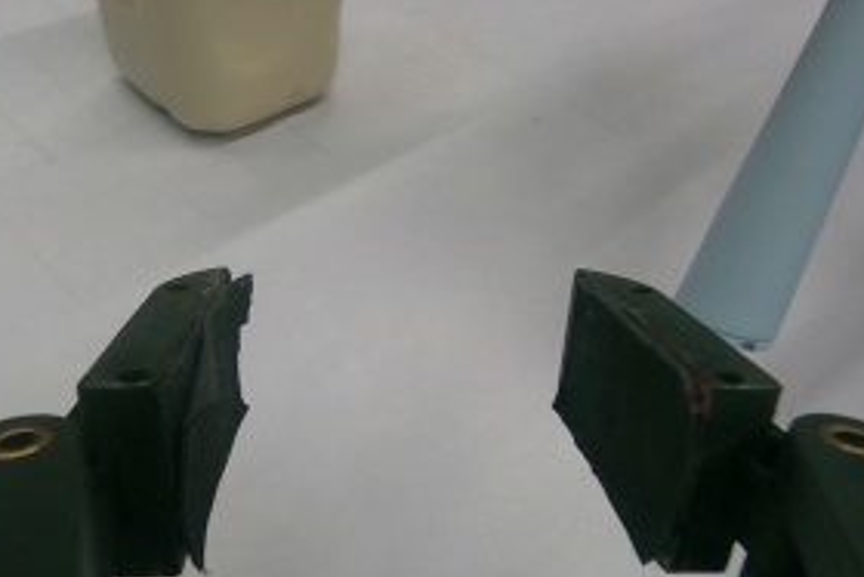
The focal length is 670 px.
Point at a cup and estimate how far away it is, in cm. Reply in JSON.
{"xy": [223, 47], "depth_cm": 24.5}
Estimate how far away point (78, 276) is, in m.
0.231
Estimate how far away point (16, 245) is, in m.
0.237
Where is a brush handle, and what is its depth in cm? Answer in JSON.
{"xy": [794, 165], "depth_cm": 18.7}
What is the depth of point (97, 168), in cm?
26.5
